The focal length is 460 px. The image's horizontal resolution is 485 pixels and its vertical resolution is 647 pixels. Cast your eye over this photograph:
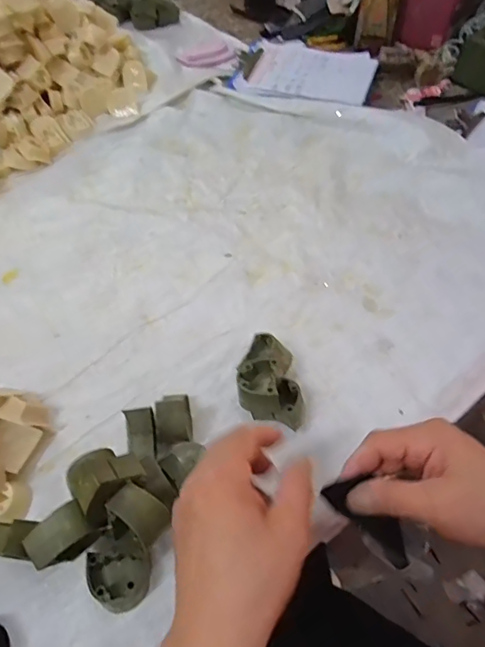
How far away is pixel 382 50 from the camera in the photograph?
789 mm

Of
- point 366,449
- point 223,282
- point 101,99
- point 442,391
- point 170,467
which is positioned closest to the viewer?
point 366,449

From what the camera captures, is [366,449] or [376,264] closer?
[366,449]

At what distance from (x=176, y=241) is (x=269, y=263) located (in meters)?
0.121

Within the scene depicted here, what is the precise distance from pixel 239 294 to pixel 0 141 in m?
0.421

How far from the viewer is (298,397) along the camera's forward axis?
42.4cm

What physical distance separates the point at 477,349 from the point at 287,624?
1.054 ft

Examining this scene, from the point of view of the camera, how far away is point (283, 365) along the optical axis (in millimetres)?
445

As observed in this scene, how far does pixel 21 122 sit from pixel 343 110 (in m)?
0.476

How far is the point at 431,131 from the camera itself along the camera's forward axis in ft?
2.179

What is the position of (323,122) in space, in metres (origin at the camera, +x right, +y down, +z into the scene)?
(0.121, -0.300, 0.685)

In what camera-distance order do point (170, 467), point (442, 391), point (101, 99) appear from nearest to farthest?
1. point (170, 467)
2. point (442, 391)
3. point (101, 99)

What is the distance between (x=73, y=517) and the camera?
0.336 meters

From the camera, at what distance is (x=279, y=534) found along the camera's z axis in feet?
0.812

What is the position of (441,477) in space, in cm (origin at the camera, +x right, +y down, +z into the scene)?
(12.3, 9.5, 28.3)

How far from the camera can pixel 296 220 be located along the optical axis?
581 millimetres

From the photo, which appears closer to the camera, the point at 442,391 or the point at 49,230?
the point at 442,391

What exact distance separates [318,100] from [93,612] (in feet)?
2.333

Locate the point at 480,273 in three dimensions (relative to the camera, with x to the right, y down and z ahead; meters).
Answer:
(0.279, -0.058, 0.538)

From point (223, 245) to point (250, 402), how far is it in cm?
22.6

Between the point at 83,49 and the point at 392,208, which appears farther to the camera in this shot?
the point at 83,49

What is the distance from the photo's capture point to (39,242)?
22.02 inches

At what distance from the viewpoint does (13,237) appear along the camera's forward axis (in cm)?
56.0
